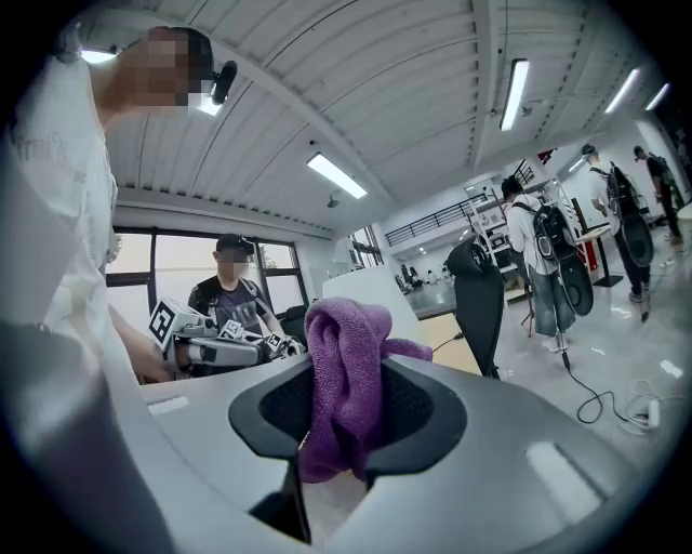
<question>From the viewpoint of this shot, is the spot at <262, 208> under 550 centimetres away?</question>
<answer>yes</answer>
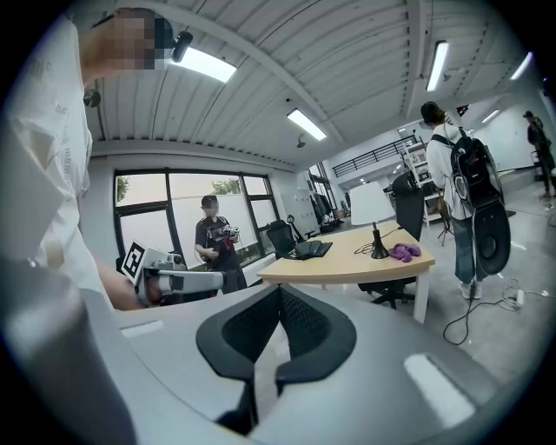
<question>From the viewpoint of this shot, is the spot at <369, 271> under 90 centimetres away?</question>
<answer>yes</answer>
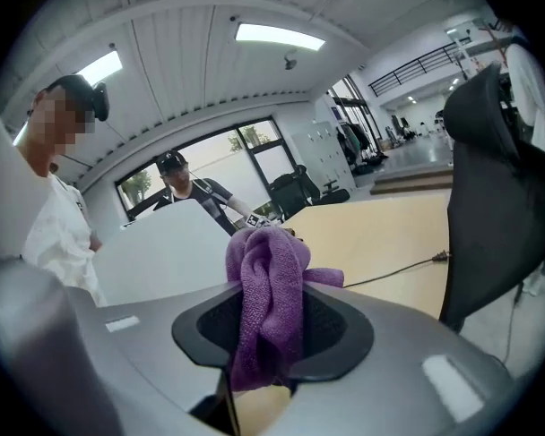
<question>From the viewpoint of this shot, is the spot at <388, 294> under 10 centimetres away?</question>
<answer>no</answer>
